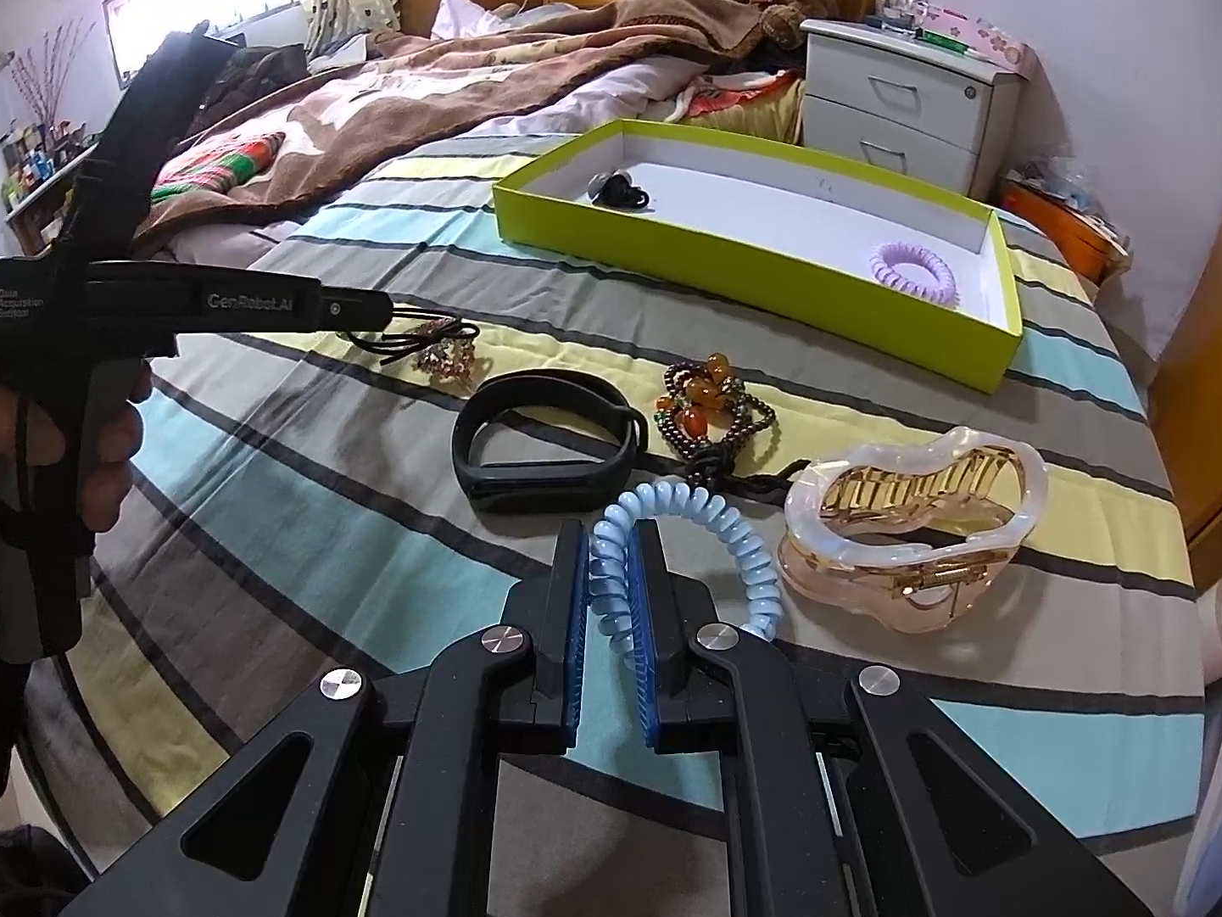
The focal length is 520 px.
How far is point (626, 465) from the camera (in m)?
0.163
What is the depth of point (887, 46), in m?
0.676
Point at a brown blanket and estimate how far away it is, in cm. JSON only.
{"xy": [354, 117], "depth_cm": 72.8}
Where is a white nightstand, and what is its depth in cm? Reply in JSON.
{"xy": [919, 109], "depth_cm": 71.3}
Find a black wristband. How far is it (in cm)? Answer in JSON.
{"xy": [538, 485], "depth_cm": 15.9}
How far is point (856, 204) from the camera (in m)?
0.301
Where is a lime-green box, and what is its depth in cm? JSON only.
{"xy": [764, 225], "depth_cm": 28.6}
